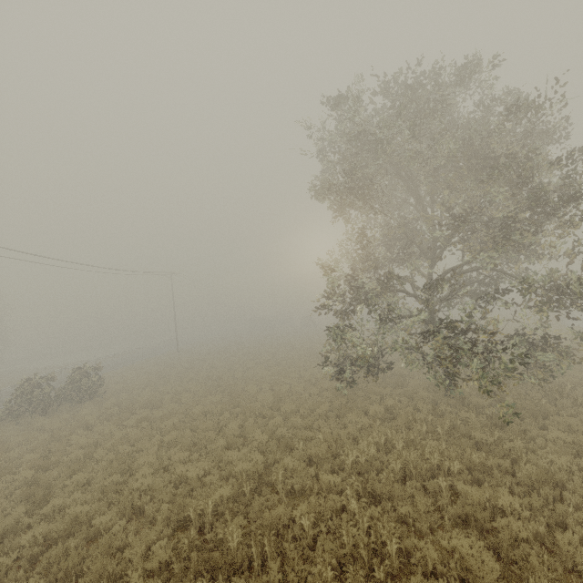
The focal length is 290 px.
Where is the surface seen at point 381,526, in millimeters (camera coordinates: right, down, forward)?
(1883, 4942, 6117)

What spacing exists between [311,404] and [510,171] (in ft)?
40.8

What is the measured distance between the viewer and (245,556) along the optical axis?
243 inches

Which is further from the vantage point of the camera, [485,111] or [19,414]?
[19,414]

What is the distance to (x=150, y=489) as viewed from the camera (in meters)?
8.81

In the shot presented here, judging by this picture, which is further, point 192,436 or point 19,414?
point 19,414

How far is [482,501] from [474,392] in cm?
749

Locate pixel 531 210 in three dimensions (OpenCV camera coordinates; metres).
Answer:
(7.25, -2.44, 8.80)

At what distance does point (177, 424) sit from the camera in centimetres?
1412

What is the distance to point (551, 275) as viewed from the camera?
10484 millimetres

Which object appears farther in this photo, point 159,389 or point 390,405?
point 159,389

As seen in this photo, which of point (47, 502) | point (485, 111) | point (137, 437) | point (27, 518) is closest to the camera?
point (27, 518)

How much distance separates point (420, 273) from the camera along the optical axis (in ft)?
43.2

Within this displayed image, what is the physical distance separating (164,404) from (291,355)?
13673 millimetres

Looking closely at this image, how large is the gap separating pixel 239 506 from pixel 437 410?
26.8 feet

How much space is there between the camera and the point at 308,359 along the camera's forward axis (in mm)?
26438

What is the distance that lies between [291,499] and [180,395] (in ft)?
44.5

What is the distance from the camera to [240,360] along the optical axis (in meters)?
29.7

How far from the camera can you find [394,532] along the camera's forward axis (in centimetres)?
608

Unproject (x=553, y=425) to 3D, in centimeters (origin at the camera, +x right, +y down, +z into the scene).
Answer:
(884, 453, 984)

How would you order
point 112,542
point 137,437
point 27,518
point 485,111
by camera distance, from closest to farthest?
1. point 112,542
2. point 27,518
3. point 485,111
4. point 137,437

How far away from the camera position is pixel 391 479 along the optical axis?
7723 millimetres
